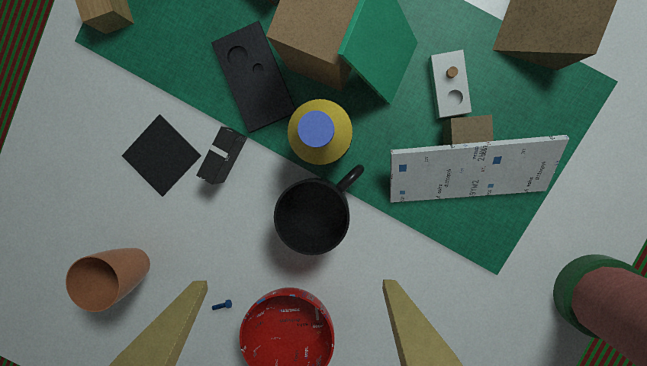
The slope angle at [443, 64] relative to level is 0 deg.
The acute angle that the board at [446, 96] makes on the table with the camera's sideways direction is 81 deg.
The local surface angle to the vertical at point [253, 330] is 20 deg.
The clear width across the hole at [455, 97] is 1.7 cm.
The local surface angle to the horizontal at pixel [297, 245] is 89 deg.
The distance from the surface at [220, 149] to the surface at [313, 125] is 13.9 cm.
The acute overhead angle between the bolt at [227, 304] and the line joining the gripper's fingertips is 16 deg.
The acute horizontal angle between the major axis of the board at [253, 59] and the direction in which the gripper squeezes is 68 deg.
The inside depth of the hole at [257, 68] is 0.6 cm.
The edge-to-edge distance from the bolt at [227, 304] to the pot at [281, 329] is 3.3 cm.
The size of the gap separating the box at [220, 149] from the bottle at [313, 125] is 6.2 cm.
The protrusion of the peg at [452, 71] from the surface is 0.8 cm.
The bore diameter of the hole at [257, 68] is 1.3 cm.
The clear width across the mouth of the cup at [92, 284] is 5.8 cm.
